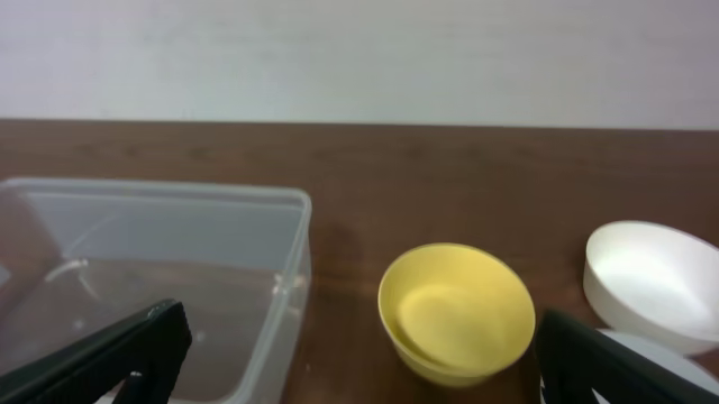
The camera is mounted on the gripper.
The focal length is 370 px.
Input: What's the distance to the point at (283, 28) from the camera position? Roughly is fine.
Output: 0.52 metres
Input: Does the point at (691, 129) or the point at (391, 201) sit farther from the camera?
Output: the point at (691, 129)
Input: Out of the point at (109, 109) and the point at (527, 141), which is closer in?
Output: the point at (527, 141)
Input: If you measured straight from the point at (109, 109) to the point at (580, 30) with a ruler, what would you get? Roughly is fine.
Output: 0.75 metres
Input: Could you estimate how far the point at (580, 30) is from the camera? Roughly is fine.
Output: 0.46 metres
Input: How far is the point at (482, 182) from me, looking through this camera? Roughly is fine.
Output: 0.46 metres
